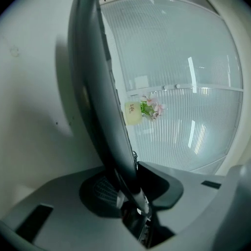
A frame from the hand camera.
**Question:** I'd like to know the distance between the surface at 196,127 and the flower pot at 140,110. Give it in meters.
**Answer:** 0.613 meters

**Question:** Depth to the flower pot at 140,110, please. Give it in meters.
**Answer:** 0.357 meters

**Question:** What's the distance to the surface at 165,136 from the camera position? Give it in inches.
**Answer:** 24.2 inches

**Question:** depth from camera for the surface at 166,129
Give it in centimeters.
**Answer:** 58.9 centimeters

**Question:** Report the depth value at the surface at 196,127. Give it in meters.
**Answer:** 0.528 meters

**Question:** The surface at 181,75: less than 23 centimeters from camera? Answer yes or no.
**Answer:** no

